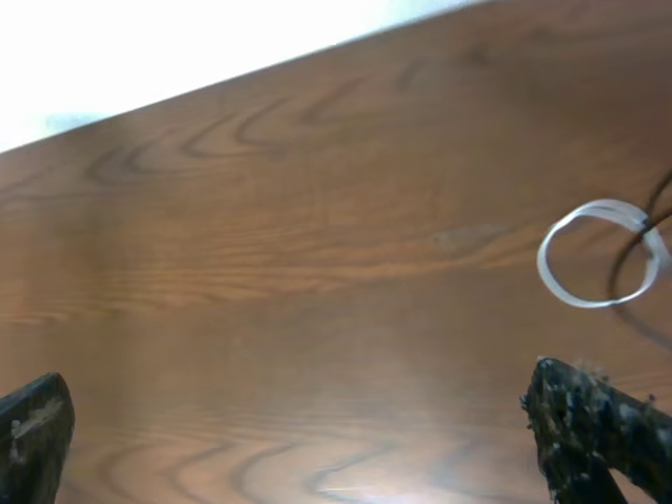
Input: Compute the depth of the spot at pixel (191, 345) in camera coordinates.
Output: Approx. 24 inches
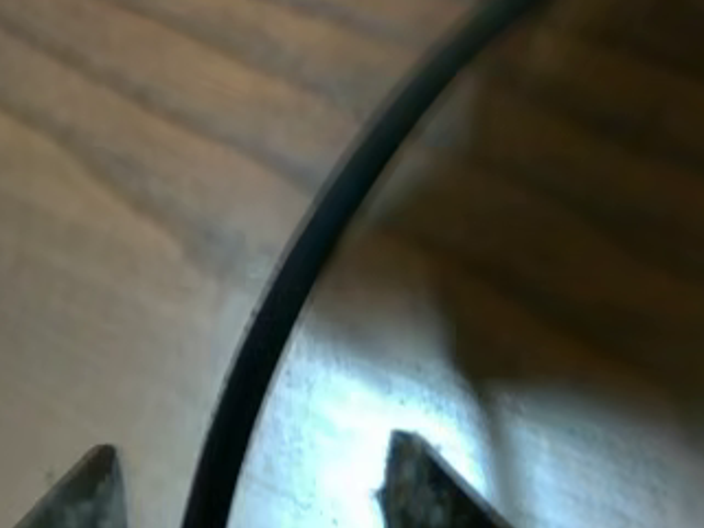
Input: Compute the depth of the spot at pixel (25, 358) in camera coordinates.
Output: Approx. 6 inches
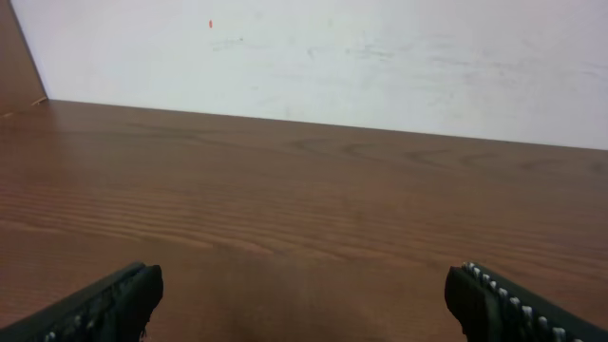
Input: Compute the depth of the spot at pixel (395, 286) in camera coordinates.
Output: Approx. 12 inches
